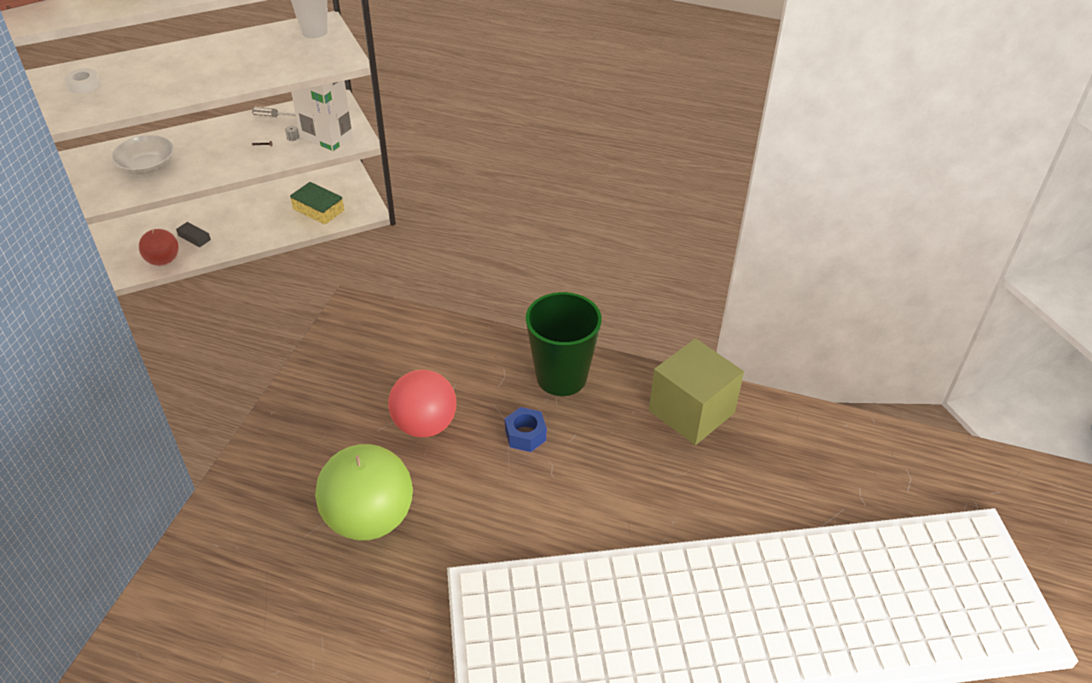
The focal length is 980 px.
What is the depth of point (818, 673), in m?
0.675
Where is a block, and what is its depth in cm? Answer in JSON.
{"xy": [695, 391], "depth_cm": 80.7}
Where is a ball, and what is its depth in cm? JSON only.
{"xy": [422, 403], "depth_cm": 80.0}
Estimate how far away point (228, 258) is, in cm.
211.0
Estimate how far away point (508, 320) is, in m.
2.008
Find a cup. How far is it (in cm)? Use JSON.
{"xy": [562, 325], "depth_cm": 87.7}
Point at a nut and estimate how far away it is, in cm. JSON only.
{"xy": [527, 438], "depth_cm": 81.7}
